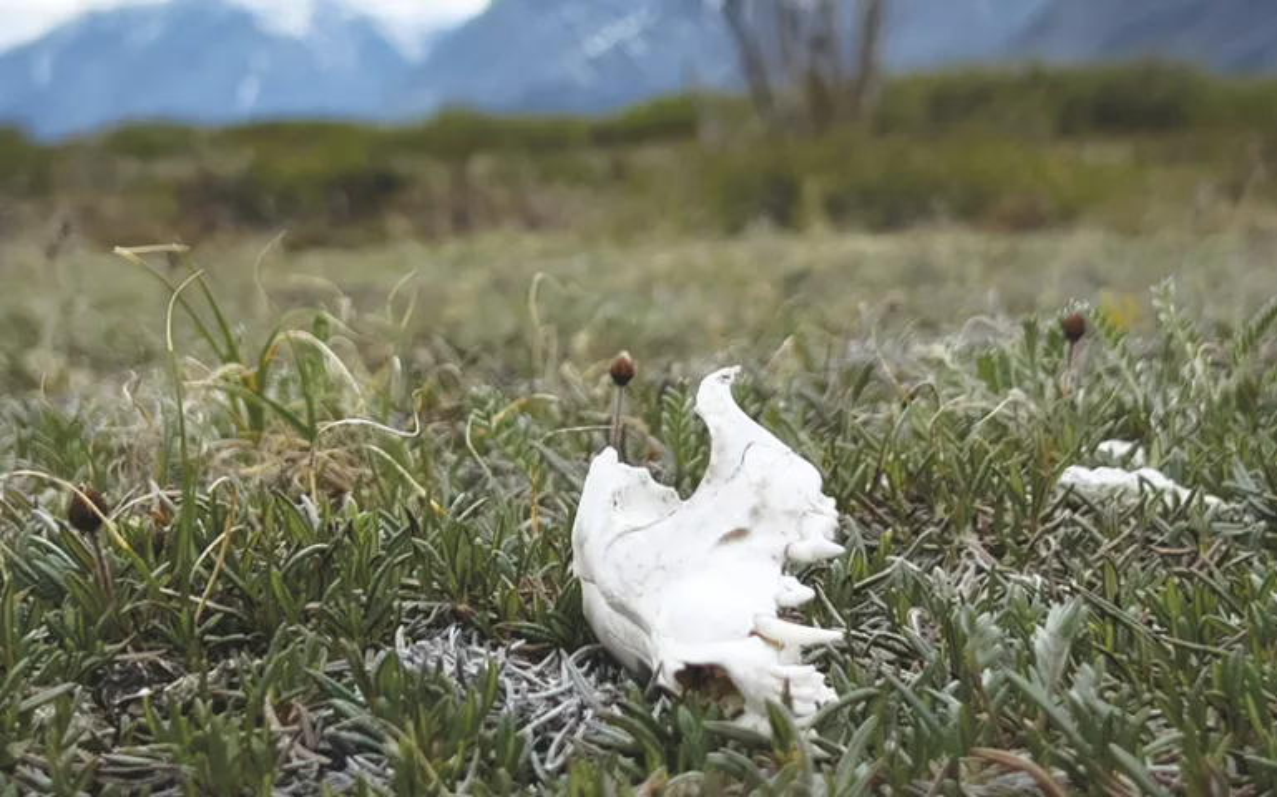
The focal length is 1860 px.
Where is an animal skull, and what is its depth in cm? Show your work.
Location: (711, 563)
Opposite edges: (701, 384), (748, 726)
Apparent size = √((748 − 701)² + (726 − 384)²) = 345 px
Actual size ≈ 9.0 cm
Depth = focal length × actual size ÷ apparent size = 1860 × 9.0 ÷ 345 = 48.5 cm
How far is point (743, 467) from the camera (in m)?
0.492
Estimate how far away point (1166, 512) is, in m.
0.602
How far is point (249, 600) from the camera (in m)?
0.528
